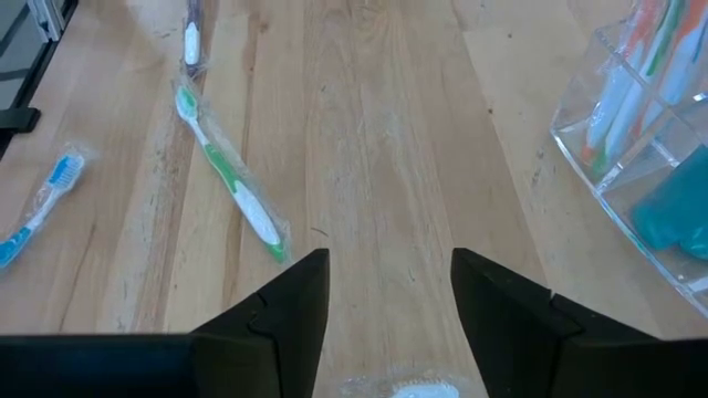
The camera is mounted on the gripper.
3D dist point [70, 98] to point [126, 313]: 9.5 in
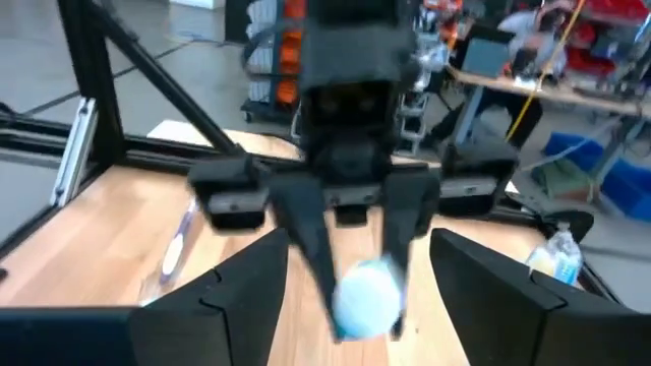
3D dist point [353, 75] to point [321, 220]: 2.8 in
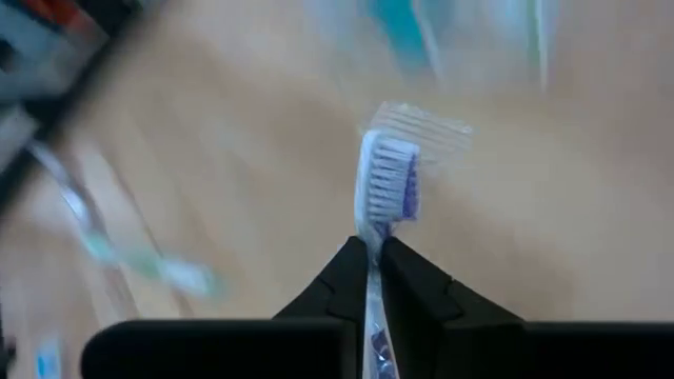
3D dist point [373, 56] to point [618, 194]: 6.9 in
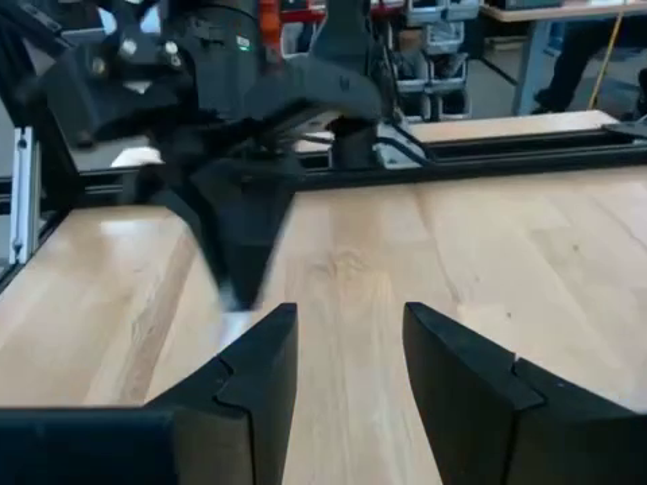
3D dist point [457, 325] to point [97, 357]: 12.8 in
